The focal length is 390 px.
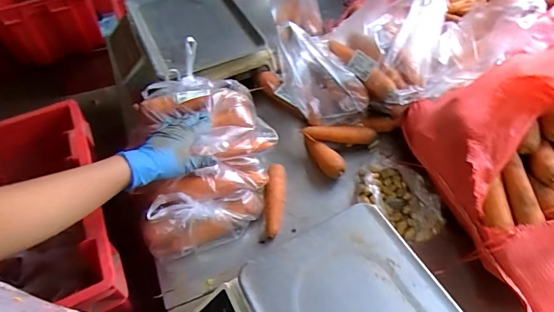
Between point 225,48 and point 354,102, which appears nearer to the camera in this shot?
point 354,102

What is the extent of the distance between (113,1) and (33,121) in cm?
105.4

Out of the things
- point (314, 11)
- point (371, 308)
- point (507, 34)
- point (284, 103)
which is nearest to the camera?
point (371, 308)

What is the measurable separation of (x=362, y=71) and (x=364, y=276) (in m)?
0.400

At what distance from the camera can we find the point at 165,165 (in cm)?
56.2

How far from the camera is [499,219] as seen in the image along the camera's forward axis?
51.1cm

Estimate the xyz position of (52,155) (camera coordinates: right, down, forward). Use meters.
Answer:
(-0.448, -0.002, 0.771)

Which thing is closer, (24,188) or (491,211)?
(24,188)

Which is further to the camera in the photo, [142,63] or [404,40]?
[142,63]

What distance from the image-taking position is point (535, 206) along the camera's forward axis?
0.500m

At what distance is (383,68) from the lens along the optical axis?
2.333 feet

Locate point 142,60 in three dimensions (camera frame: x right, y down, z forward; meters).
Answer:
(-0.301, -0.212, 0.861)

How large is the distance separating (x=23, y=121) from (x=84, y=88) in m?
1.274

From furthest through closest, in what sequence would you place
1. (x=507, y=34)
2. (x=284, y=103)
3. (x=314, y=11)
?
(x=314, y=11), (x=284, y=103), (x=507, y=34)

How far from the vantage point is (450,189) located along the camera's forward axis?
1.967ft

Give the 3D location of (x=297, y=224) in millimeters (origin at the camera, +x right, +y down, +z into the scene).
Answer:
(36, 121, 686)

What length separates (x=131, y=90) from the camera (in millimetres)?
883

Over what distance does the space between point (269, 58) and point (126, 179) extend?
0.447 meters

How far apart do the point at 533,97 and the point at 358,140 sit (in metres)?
0.311

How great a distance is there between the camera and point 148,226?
24.33 inches

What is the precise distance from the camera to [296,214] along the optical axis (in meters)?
0.693

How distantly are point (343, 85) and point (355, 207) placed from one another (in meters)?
0.261

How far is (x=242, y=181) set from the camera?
655 millimetres
